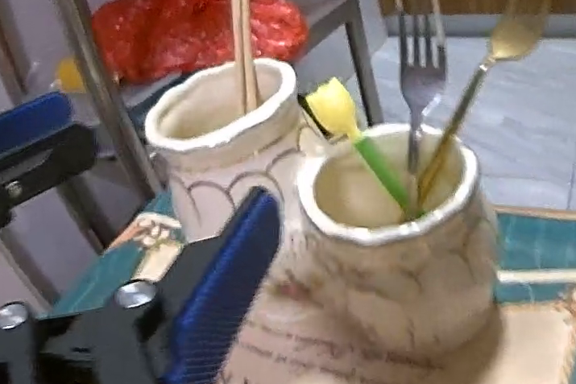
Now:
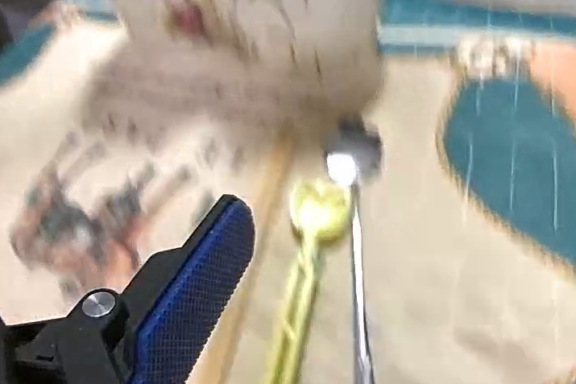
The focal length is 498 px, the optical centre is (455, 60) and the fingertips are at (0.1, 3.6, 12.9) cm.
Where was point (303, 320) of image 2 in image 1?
out of view
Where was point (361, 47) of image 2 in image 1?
[478, 311]
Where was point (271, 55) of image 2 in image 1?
[388, 337]
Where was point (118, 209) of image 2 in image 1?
out of view
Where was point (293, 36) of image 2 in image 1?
[410, 323]
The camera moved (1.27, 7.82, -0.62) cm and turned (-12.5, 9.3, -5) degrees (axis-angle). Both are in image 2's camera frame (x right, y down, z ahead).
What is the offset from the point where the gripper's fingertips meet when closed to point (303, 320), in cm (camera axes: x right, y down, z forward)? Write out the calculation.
In image 1: out of view, so can't triangulate
Depth by eye ≈ 15.3 cm
Right of the camera ≈ -5.4 cm
Down from the camera ≈ 9.2 cm
Offset = (right, down, depth) - fingertips = (-5.4, 9.2, 15.3) - (0.1, 3.6, 12.9) = (-5.5, 5.6, 2.4) cm
Between the fingers? no
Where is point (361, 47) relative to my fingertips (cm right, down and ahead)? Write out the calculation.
In image 1: (478, 311)
Lens distortion: too large to triangulate
Depth by eye ≈ 24.8 cm
Right of the camera = (x - centre x) · depth / focal length = (361 - 455) · 24.8 / 498 = -4.7 cm
Down from the camera = (y - centre y) · depth / focal length = (47 - 60) · 24.8 / 498 = -0.6 cm
Offset = (right, down, depth) - fingertips = (-4.7, -0.6, 24.8) - (0.1, 3.6, 12.9) = (-4.8, -4.2, 11.9) cm
Between the fingers? no
